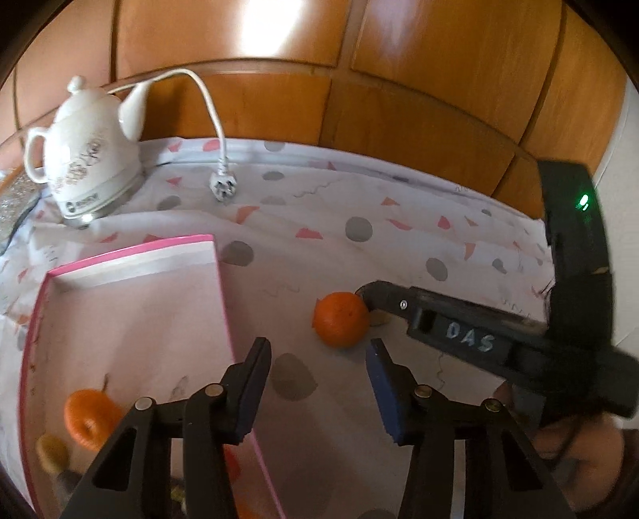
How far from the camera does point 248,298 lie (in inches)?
7.17

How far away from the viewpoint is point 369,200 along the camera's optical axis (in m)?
0.310

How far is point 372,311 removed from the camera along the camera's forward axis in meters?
0.187

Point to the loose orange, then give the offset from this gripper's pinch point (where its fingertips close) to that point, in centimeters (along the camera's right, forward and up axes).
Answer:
(340, 319), offset (1.5, 2.6, 0.8)

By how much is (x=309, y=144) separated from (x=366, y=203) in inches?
5.77

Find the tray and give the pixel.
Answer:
[222,288]

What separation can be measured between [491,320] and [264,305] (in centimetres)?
15.0

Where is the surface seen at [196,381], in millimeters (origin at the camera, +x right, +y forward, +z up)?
(-77, 133, -66)

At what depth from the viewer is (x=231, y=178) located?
25.1 cm

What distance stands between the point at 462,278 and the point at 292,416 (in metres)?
0.244

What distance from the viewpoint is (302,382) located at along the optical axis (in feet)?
0.489

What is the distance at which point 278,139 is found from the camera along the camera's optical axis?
337mm

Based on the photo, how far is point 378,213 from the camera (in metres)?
0.288

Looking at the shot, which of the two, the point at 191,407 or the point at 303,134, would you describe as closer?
the point at 191,407

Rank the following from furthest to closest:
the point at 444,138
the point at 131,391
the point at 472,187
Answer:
the point at 472,187, the point at 444,138, the point at 131,391

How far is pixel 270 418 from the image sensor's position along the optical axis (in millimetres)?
129

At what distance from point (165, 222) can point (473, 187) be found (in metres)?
0.522

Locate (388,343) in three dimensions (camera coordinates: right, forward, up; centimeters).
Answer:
(5.7, 18.4, -5.2)

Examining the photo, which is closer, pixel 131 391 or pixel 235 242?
pixel 131 391
